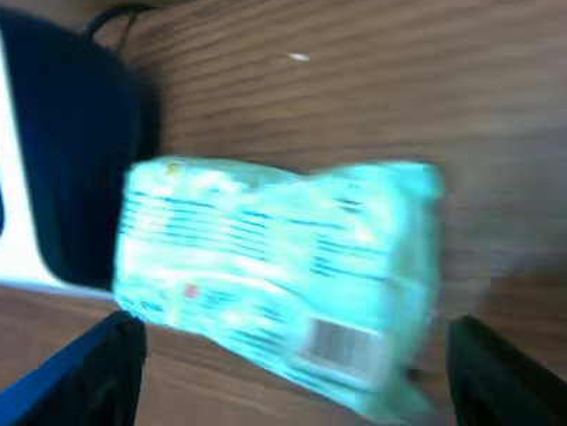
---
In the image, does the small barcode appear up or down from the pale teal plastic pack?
Down
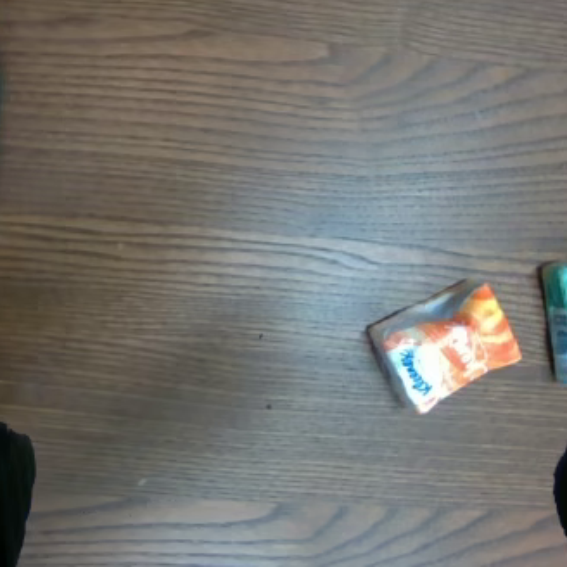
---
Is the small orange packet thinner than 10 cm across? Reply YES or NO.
YES
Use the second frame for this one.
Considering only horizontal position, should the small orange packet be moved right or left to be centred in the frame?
Left
